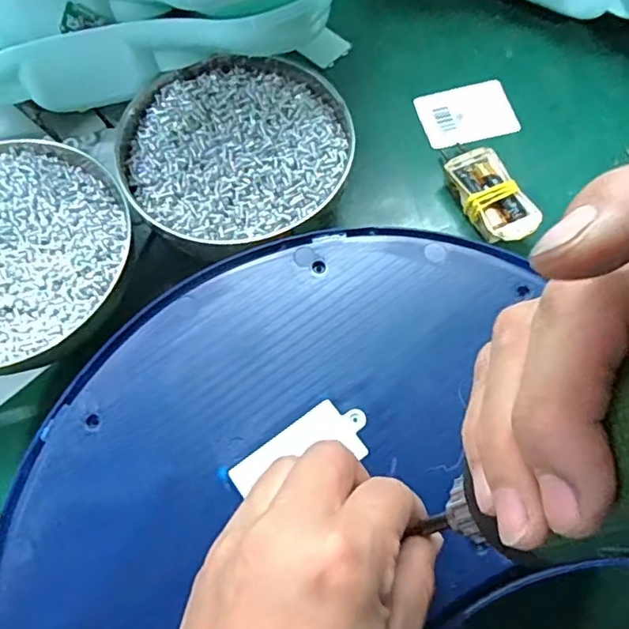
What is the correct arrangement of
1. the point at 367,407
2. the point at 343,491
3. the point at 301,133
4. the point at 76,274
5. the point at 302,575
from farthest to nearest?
the point at 301,133, the point at 76,274, the point at 367,407, the point at 343,491, the point at 302,575

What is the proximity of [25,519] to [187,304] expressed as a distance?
0.13 m

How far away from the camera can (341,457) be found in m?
0.21

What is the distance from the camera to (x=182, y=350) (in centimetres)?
29.4

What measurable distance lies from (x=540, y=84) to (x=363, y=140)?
150 mm

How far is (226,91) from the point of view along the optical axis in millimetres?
367

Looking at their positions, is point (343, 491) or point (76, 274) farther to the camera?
point (76, 274)

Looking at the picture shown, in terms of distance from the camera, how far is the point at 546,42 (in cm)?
45.1

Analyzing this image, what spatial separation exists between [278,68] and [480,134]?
15.5cm

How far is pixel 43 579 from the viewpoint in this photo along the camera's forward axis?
0.829 ft

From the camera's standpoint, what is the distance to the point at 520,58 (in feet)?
1.47

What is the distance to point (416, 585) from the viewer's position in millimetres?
199

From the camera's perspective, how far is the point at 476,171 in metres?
0.40

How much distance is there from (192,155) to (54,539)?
0.22 meters

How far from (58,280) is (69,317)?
2.4cm

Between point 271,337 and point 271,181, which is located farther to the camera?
point 271,181

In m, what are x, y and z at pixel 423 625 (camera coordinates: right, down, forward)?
(0.037, 0.105, 0.193)

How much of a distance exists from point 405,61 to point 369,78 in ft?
0.11

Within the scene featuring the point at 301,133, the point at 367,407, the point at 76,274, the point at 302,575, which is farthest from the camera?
the point at 301,133

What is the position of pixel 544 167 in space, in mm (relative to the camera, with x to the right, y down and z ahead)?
(170, -109, 423)

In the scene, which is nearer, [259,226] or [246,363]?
[246,363]

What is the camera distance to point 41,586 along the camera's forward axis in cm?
25.2

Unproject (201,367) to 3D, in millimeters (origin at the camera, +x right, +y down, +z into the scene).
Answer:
(-58, 27, 291)
